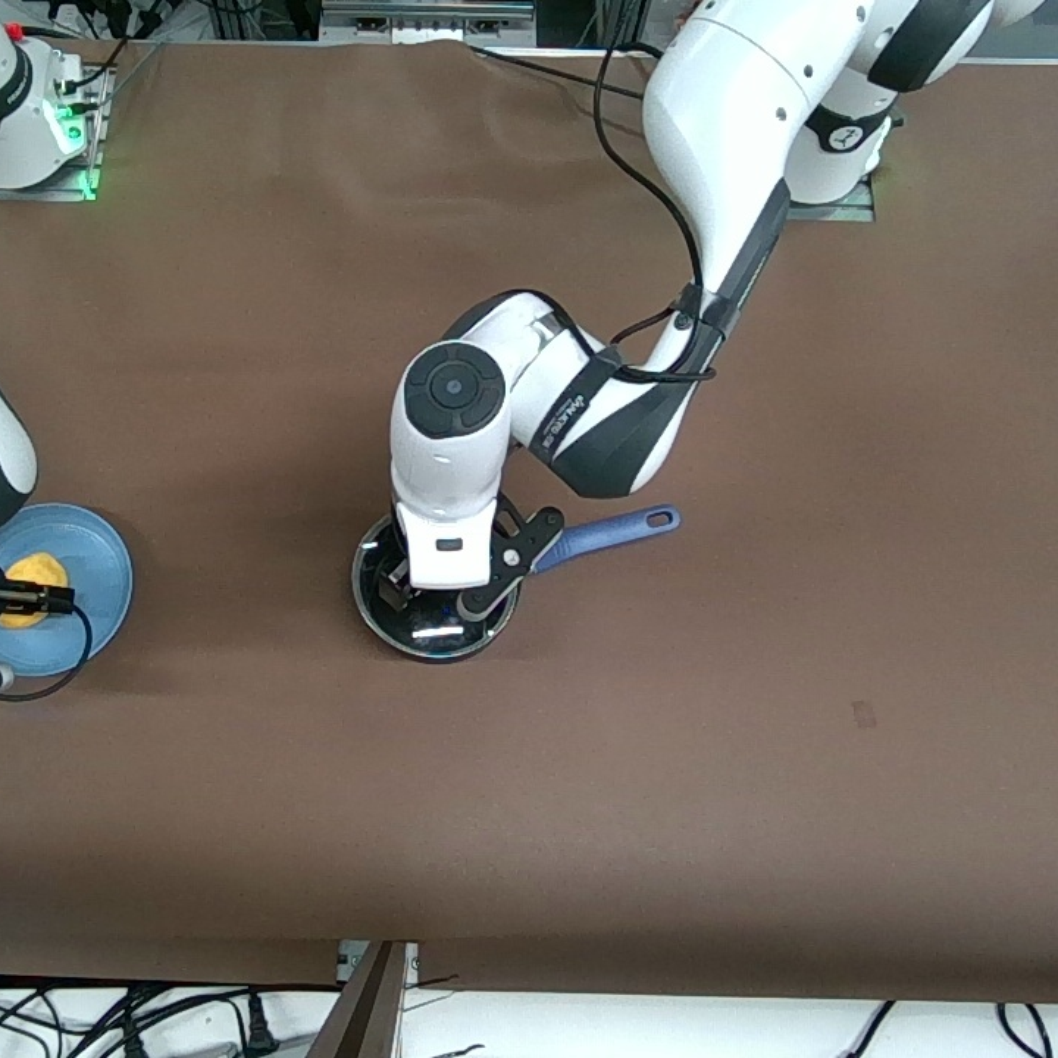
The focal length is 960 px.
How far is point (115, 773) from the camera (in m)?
1.019
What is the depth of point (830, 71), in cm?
64.1
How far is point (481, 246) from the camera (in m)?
1.220
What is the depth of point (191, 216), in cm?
124.0
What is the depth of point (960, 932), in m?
0.975
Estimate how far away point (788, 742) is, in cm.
103.1
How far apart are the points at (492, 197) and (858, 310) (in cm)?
48.5
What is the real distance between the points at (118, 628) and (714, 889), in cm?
69.0
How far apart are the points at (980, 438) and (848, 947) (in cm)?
61.1
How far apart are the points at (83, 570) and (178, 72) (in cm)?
71.8
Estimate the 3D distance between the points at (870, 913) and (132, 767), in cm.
77.9
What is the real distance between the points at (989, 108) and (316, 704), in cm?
120.8
